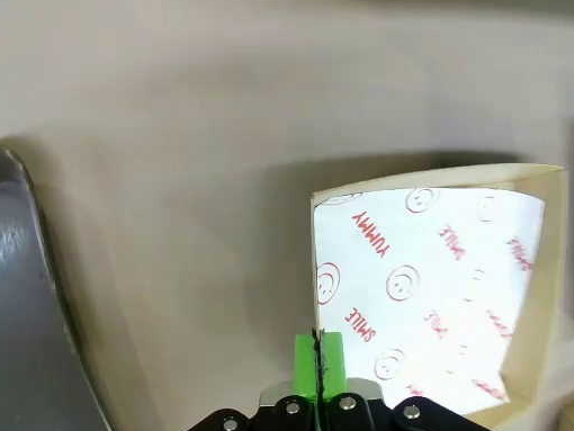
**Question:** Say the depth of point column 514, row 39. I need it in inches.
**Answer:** 7.0

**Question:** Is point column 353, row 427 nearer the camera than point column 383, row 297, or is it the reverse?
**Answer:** point column 353, row 427

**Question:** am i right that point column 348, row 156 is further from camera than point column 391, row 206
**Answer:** Yes

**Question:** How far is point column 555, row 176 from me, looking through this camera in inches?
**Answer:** 6.7

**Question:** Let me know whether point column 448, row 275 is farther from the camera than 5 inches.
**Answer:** Yes

